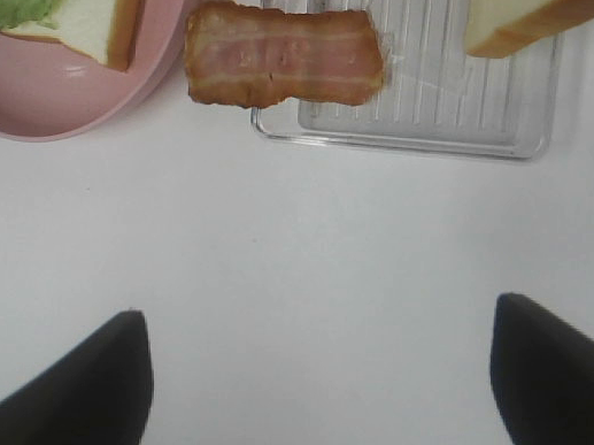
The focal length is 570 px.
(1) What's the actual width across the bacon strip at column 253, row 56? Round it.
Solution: 0.04 m
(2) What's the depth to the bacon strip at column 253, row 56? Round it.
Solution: 0.26 m
